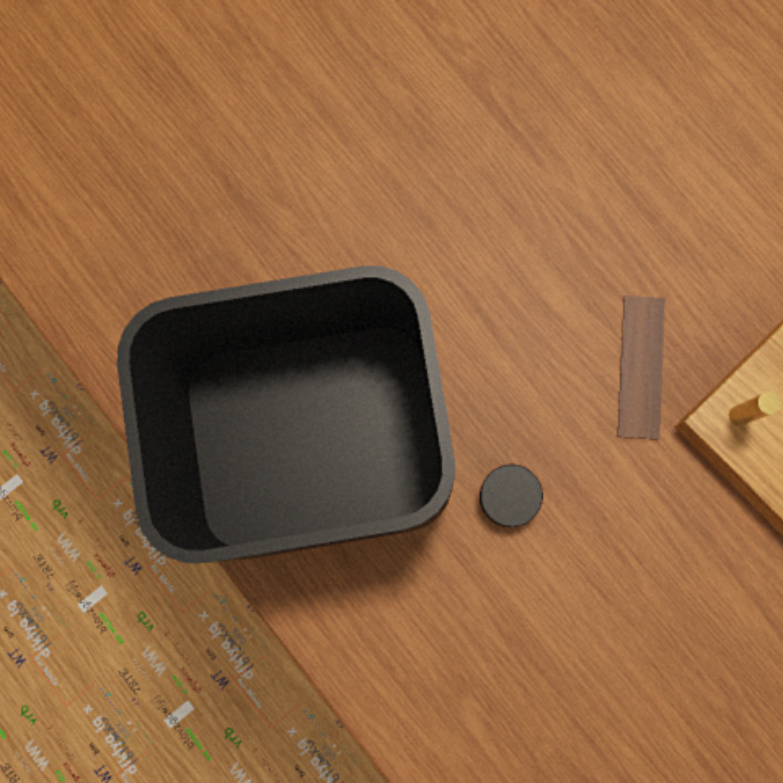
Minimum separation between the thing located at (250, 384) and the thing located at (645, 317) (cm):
10.5 cm
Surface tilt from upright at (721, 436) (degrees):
90 degrees
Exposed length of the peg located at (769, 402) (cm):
6.0 cm
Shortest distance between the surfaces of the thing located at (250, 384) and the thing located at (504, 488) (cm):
1.7 cm
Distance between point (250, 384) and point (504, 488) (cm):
16.9 cm
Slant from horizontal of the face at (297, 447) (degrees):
0 degrees
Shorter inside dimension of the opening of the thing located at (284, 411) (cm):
12.1 cm
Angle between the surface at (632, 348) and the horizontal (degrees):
1 degree
